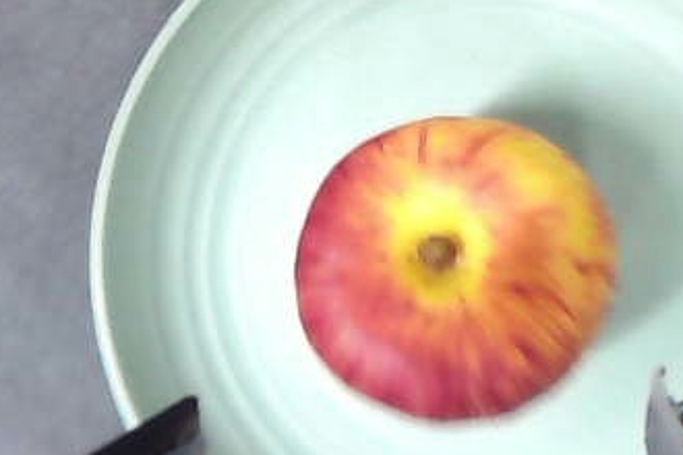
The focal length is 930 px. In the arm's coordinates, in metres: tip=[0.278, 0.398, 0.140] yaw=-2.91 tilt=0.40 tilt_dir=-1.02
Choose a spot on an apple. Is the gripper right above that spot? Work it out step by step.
Apple: pixel (454, 251)
Spot straight below the gripper: (465, 375)
Gap right in the picture ~ -0.003 m
Gap up in the picture ~ 0.024 m
Picture right, in the arm's axes = (cos(yaw), sin(yaw)) = (cos(-2.91), sin(-2.91)) = (-0.973, -0.230)
Picture up, in the arm's axes = (-sin(yaw), cos(yaw)) = (0.230, -0.973)
Move = gap right * picture right + gap up * picture up = -0.003 * (-0.973, -0.230) + 0.024 * (0.230, -0.973) = (0.008, -0.023) m
Target = tip + move = (0.278, 0.398) + (0.008, -0.023) = (0.286, 0.375) m
Length of the move = sqrt(0.008**2 + (-0.023)**2) = 0.024 m
Lined up (within 0.02 m)? 0.024 >= 0.02, so no
